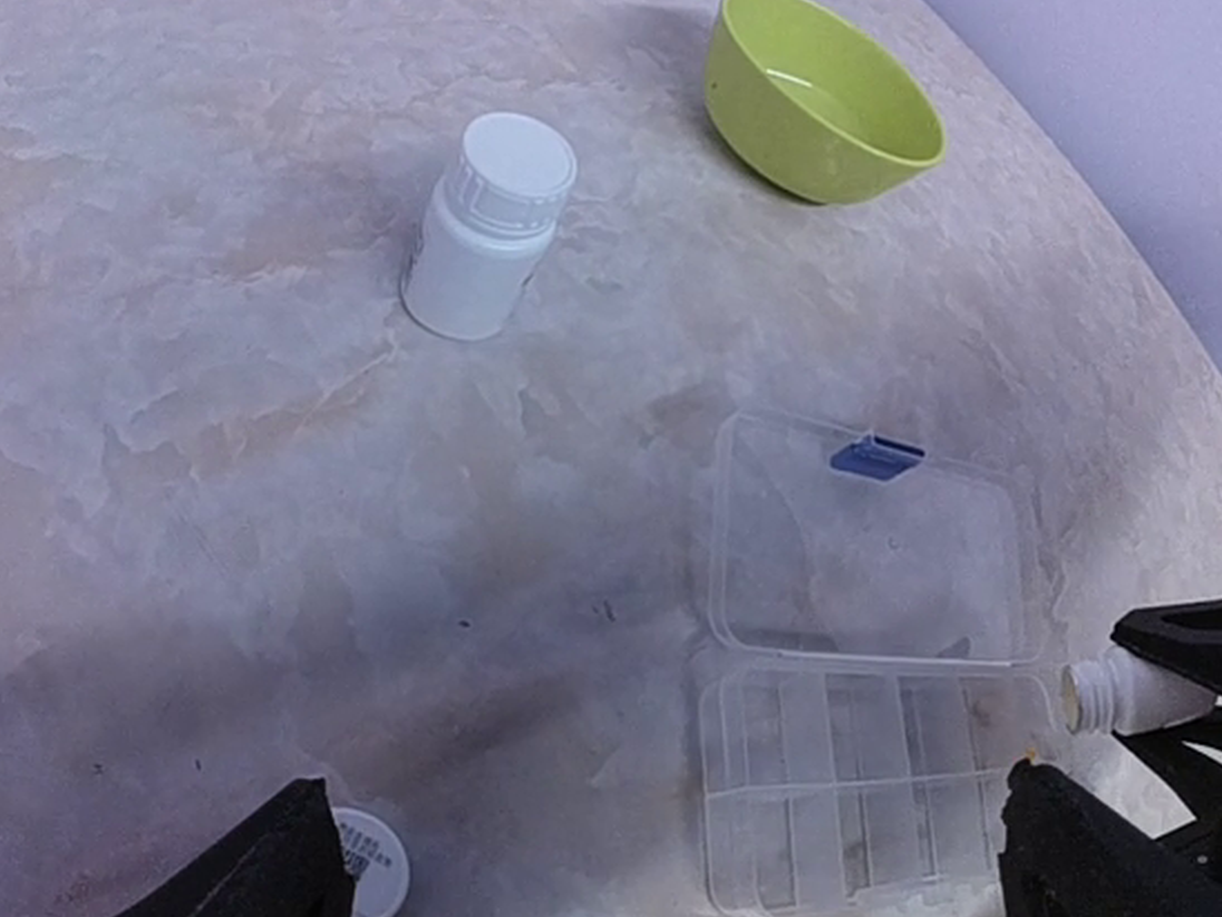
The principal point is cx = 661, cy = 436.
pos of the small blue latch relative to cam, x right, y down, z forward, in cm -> (6.8, 0.7, 23.9)
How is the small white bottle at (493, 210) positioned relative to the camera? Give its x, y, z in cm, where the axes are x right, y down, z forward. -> (-3.8, -5.1, 17.2)
